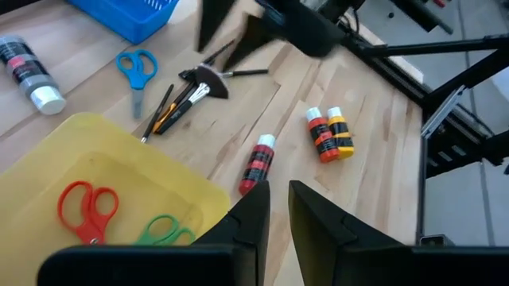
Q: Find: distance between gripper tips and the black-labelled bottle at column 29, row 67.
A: 34.1 cm
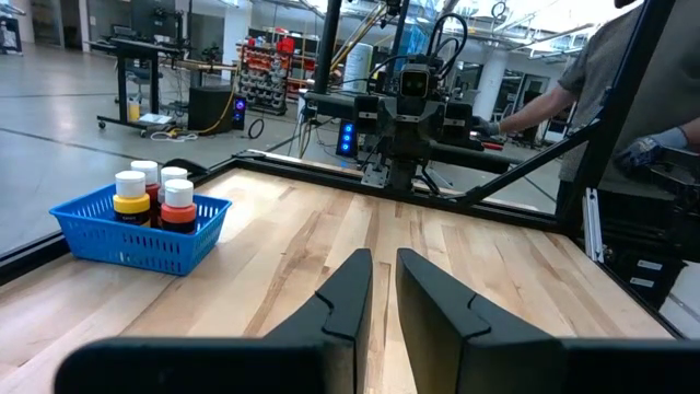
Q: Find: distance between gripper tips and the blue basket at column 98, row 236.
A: 37.2 cm
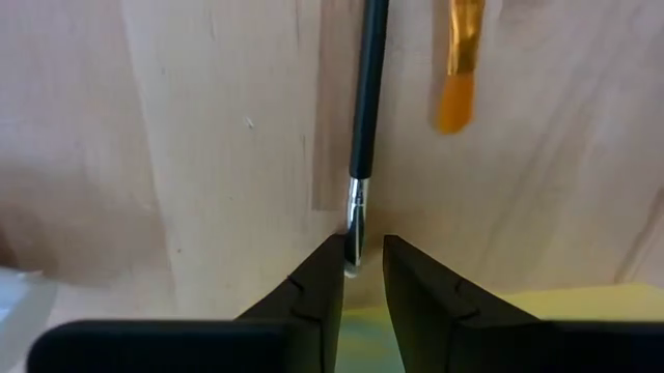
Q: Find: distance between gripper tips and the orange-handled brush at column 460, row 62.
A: 6.1 cm
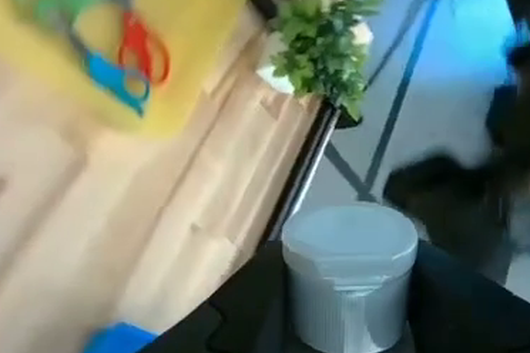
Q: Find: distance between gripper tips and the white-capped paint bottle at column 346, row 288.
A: 2.1 cm
